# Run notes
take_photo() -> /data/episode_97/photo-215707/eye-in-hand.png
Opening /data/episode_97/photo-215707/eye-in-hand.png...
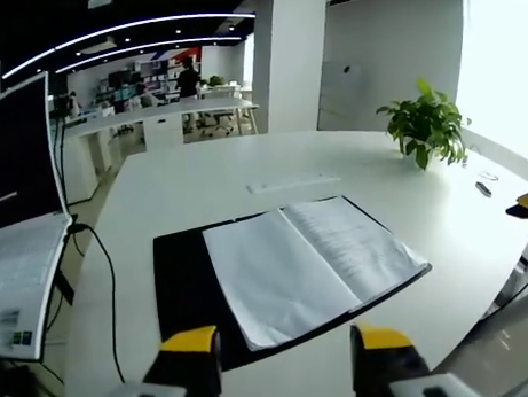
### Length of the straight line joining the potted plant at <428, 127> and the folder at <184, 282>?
roughly 94.4 centimetres

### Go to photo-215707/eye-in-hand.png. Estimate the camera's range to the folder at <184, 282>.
Roughly 37.7 centimetres from the viewpoint.

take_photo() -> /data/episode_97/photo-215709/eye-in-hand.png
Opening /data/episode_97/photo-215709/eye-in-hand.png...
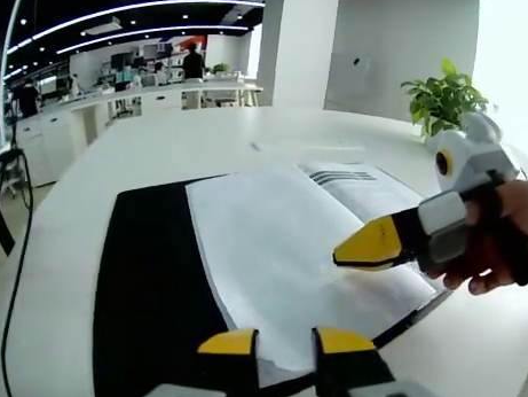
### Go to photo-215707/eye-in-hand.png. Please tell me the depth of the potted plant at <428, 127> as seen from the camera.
74.1 centimetres.

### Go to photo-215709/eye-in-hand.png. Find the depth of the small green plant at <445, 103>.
Somewhere near 62.8 centimetres.

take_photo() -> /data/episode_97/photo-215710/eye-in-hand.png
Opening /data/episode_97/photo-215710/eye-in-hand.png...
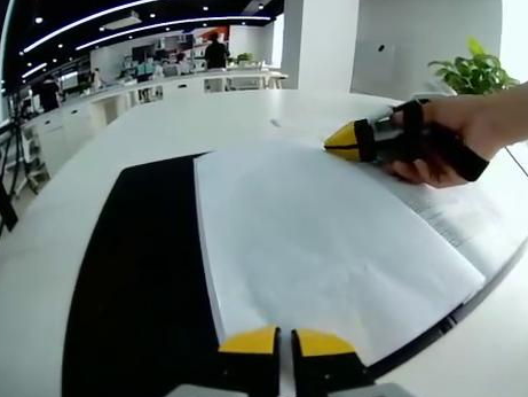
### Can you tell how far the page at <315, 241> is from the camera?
Estimated at 17.3 centimetres.

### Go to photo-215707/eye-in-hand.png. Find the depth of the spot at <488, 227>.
Estimated at 48.8 centimetres.

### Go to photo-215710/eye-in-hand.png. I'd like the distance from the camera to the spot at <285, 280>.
Depth: 14.5 centimetres.

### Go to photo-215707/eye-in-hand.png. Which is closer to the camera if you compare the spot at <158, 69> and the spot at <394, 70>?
Pretty sure it's the spot at <394, 70>.

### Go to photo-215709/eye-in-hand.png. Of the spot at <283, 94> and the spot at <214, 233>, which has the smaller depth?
The spot at <214, 233>.

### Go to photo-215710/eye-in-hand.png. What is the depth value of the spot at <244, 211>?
20.9 centimetres, roughly.

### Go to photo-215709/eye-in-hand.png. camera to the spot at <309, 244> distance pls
Roughly 23.9 centimetres.

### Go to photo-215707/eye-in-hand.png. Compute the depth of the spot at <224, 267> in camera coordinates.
About 41.1 centimetres.

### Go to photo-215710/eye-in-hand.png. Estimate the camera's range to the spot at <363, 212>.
Its depth is about 19.6 centimetres.

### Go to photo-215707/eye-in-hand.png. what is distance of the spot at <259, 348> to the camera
27.2 centimetres from the camera.

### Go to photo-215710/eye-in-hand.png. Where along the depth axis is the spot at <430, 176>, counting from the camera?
Roughly 21.8 centimetres.

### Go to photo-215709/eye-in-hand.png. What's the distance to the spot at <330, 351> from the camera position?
Approximately 7.8 centimetres.

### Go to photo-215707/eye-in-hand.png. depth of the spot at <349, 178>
Looks like 74.6 centimetres.

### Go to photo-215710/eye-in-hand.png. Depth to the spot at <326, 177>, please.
25.2 centimetres from the camera.

